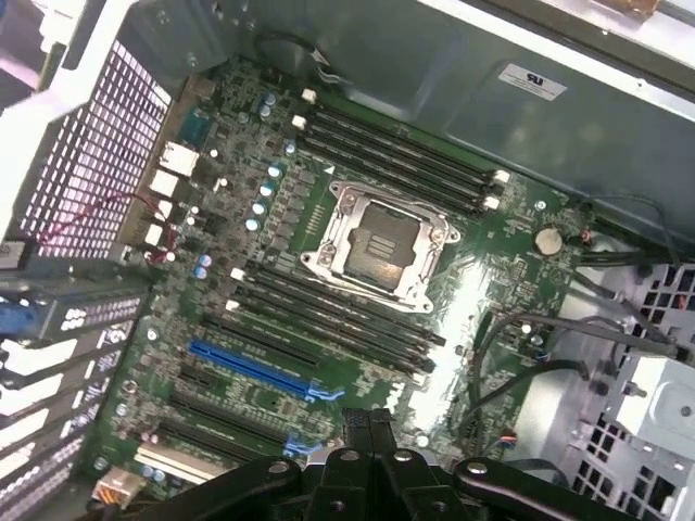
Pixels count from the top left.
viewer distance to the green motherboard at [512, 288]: 12.6 inches
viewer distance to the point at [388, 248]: 12.4 inches
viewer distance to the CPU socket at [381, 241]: 12.4 inches
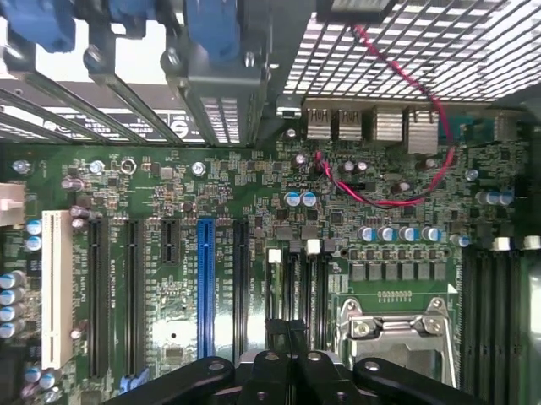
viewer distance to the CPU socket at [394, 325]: 8.0 inches
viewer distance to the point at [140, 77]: 3.7 inches
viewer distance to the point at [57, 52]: 3.3 inches
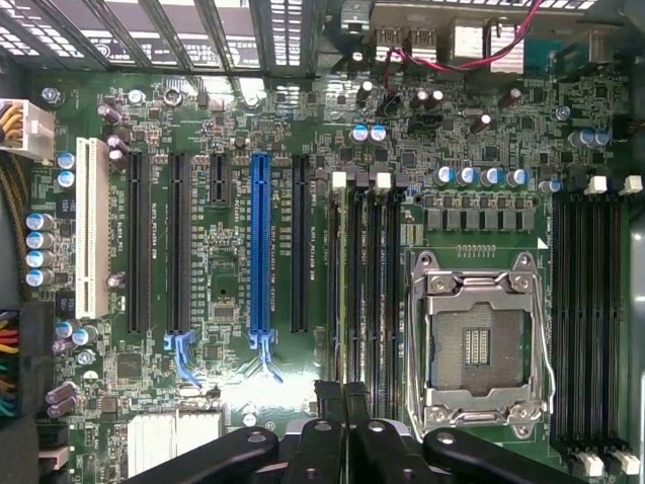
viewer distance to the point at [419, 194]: 8.5 inches
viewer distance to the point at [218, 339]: 8.1 inches
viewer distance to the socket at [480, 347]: 8.5 inches
